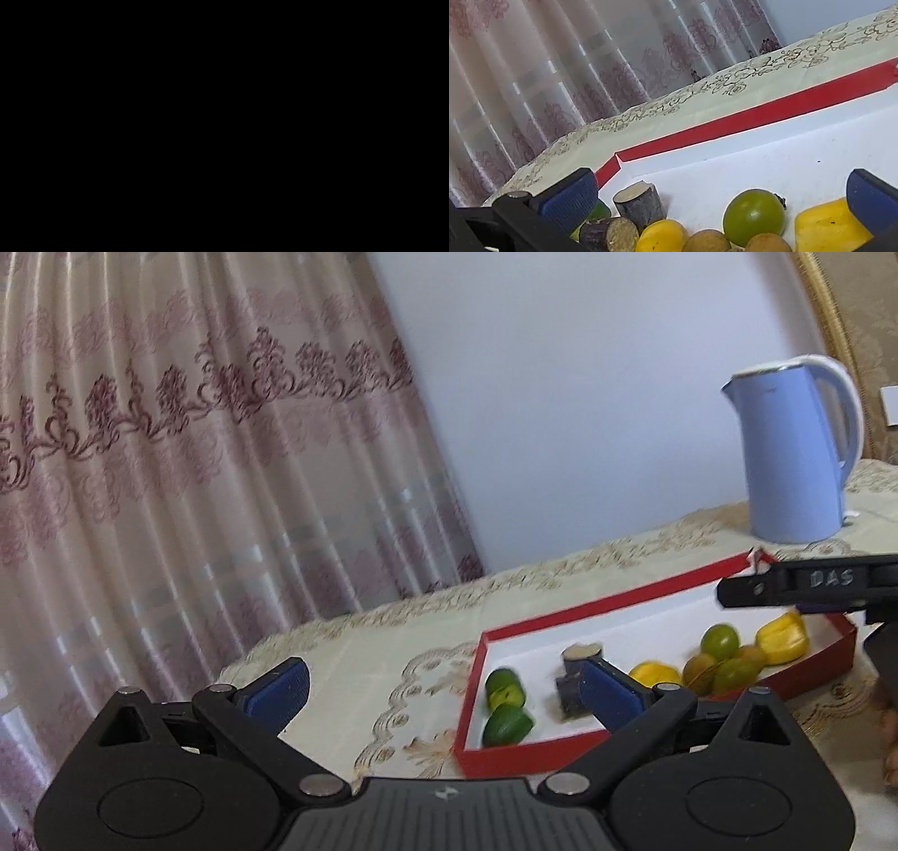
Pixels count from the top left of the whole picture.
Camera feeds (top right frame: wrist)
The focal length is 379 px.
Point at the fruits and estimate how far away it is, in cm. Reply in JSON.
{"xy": [754, 216], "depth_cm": 19.2}
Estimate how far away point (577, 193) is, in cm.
10.9
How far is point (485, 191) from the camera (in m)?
0.841
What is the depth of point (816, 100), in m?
0.288
